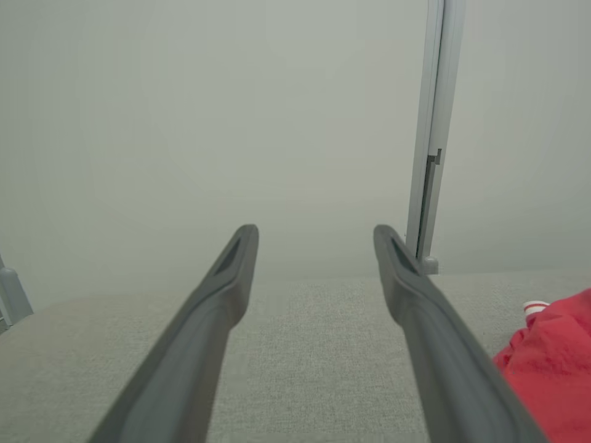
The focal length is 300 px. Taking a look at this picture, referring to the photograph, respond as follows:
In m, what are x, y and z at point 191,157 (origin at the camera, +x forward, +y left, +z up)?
(0.639, 0.211, 0.131)

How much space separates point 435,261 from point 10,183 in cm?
96.4

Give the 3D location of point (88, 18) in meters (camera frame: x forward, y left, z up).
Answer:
(0.550, 0.373, 0.367)

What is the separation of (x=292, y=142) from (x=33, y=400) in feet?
1.693

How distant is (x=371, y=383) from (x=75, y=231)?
0.732 metres

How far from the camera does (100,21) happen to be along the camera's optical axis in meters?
0.551

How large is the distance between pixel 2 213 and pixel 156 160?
38.7cm

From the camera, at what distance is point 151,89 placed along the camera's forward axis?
1.944ft

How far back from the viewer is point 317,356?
290 millimetres

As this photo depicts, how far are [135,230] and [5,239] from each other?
31.5 centimetres

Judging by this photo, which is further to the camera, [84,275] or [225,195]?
[84,275]

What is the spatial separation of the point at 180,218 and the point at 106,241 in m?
0.187

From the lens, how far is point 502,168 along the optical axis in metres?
0.610

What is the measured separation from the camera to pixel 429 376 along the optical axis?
0.060 m

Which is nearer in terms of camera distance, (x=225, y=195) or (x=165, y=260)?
(x=225, y=195)

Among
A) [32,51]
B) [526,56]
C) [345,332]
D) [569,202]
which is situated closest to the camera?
[345,332]

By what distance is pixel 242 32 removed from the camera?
1.791 ft

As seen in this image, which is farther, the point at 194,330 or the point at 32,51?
the point at 32,51

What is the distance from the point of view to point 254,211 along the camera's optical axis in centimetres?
67.6

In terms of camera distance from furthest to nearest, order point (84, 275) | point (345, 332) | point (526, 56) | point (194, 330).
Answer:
1. point (84, 275)
2. point (526, 56)
3. point (345, 332)
4. point (194, 330)

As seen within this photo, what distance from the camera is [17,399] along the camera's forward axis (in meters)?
0.278

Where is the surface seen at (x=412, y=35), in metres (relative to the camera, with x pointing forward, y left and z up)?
(0.529, -0.218, 0.347)

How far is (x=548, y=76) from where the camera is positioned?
21.06 inches
